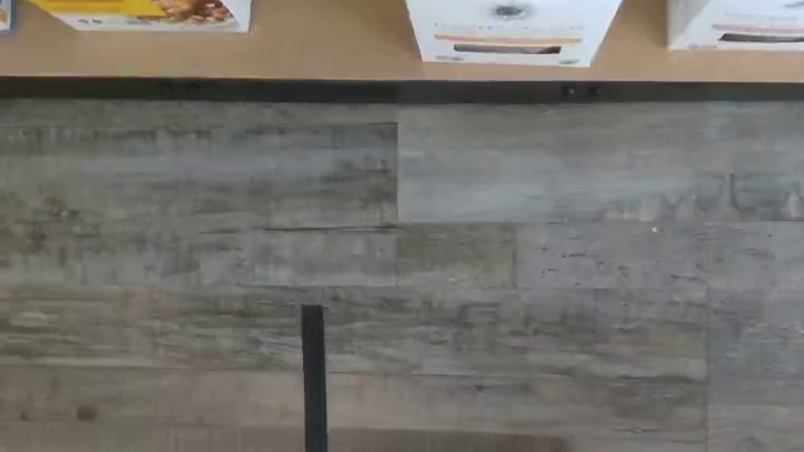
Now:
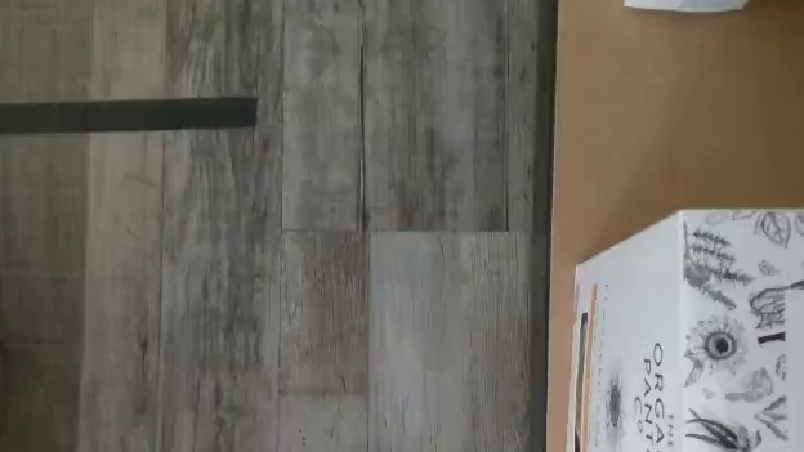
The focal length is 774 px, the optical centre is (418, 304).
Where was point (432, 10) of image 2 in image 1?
out of view
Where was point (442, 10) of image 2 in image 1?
out of view
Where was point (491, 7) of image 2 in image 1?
out of view
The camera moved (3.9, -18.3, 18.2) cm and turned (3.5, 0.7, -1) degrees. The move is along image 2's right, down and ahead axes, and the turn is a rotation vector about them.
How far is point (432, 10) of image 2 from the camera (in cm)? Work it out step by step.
Same point in image 1: out of view, so can't triangulate
Depth ≈ 50.0 cm
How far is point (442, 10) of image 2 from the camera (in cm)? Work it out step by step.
Same point in image 1: out of view, so can't triangulate
Depth ≈ 50.0 cm
